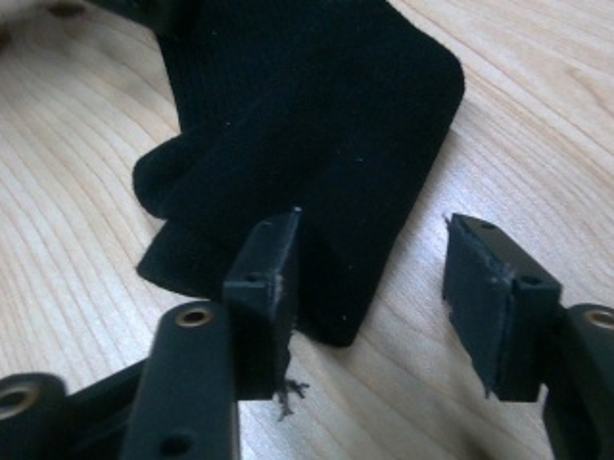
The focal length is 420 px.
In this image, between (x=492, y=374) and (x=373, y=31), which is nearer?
(x=492, y=374)

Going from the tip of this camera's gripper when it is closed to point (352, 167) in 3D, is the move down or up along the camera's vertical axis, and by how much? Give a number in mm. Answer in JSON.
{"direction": "up", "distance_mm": 25}

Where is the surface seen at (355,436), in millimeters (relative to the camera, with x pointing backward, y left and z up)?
(-98, -12, -49)

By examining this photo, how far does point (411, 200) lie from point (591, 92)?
77 mm

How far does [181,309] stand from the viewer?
7.3cm

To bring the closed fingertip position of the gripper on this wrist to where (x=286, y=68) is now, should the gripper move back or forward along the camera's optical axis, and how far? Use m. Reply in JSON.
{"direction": "forward", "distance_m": 0.027}

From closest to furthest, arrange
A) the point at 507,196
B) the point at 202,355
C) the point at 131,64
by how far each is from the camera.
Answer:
the point at 202,355 → the point at 507,196 → the point at 131,64

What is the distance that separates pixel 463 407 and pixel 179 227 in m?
0.08

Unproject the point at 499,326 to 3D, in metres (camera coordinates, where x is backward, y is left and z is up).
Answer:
(-0.069, -0.033, -0.017)

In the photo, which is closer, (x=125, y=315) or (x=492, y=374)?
(x=492, y=374)

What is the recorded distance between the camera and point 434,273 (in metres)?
0.11

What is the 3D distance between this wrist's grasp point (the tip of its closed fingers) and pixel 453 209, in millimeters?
31

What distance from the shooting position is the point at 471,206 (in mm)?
117

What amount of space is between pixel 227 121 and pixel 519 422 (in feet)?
0.39

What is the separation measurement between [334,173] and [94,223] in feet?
0.30

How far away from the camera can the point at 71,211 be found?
5.97 inches

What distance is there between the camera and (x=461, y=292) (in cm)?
8.4

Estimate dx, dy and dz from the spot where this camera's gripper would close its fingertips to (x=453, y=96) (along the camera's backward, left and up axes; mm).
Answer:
(-7, -27, 47)

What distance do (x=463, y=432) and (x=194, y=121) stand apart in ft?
0.41

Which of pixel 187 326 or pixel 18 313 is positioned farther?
pixel 18 313

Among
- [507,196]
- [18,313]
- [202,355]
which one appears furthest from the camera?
[18,313]

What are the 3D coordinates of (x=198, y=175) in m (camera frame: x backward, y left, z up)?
(-0.111, 0.028, 0.014)

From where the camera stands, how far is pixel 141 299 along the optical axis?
129 millimetres

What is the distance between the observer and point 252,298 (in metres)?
0.07

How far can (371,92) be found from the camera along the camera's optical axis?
0.12 m

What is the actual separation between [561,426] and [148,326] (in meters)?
0.10

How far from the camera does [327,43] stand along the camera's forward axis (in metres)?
0.14
